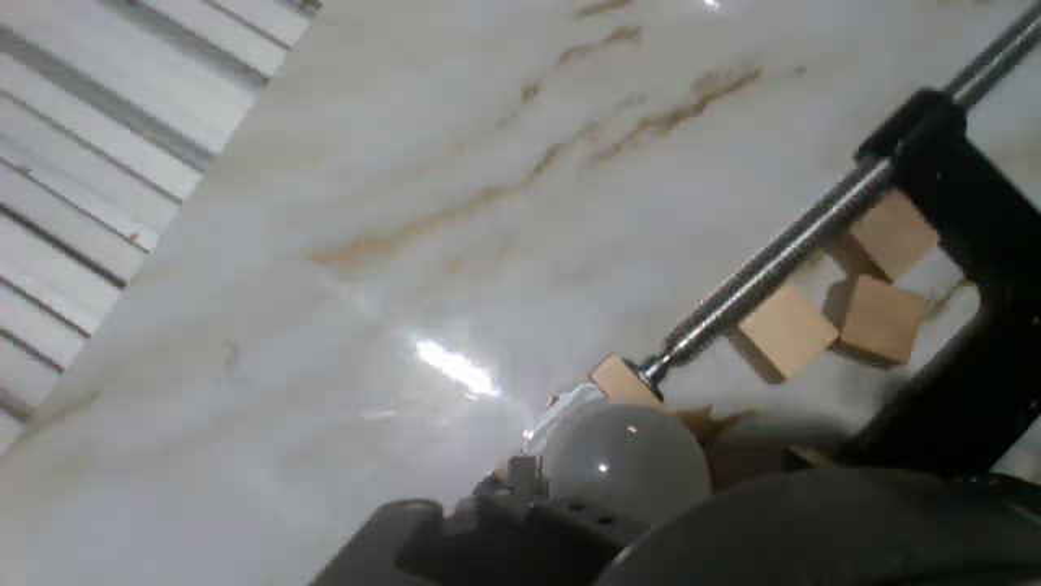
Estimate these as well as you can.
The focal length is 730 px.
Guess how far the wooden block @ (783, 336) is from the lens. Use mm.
317 millimeters

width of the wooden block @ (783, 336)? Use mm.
38 millimeters

